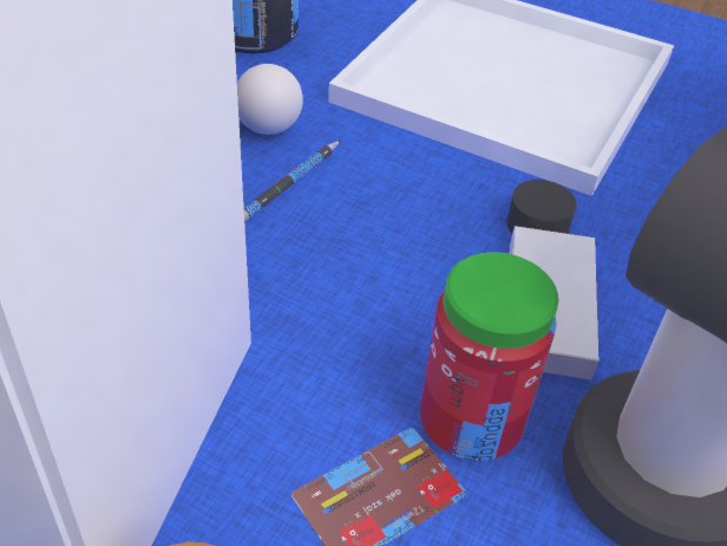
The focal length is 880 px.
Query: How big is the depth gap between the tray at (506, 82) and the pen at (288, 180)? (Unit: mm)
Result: by 120 mm
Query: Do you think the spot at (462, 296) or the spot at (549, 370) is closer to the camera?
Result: The spot at (462, 296) sits closer.
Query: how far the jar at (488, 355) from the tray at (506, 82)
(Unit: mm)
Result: Around 415 mm, point to point.
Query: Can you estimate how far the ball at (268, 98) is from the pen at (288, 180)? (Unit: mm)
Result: They're about 68 mm apart.
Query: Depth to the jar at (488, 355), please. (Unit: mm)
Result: Roughly 450 mm.
